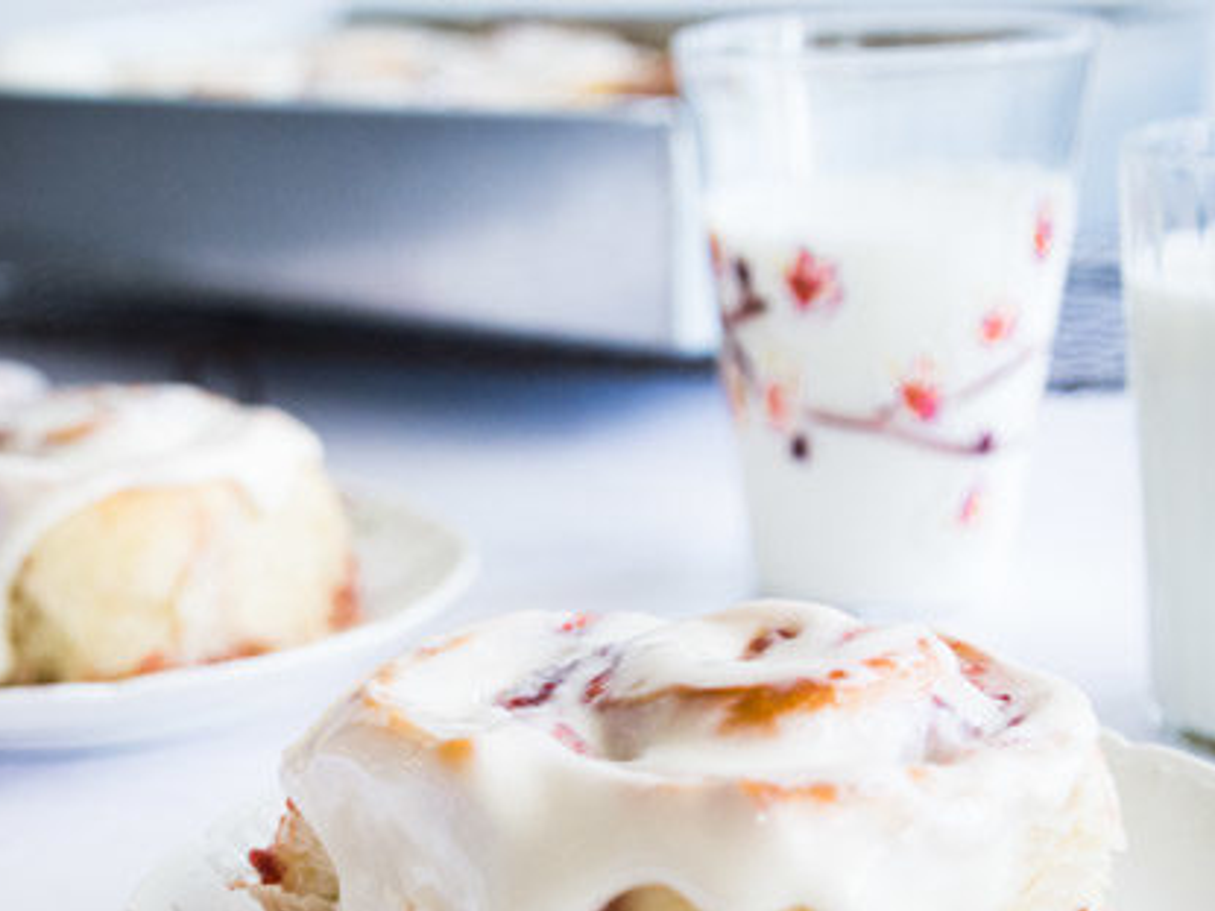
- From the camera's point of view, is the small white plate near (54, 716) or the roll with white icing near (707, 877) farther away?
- The small white plate
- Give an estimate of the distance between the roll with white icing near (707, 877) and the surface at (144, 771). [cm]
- 17.3cm
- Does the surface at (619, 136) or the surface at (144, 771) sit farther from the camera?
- The surface at (619, 136)
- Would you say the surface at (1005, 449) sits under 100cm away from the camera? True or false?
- True
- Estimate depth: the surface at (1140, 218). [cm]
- 50.4cm
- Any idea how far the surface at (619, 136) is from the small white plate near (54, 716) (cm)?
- 20.5cm
